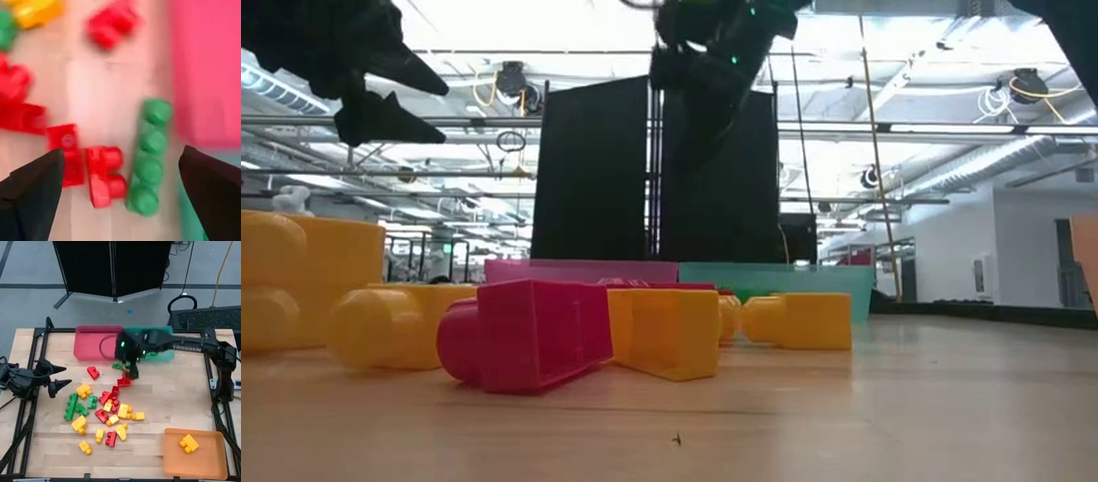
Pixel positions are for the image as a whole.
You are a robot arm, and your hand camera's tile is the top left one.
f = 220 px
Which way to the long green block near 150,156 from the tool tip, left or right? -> Right.
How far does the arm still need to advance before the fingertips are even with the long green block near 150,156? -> 10.9cm.
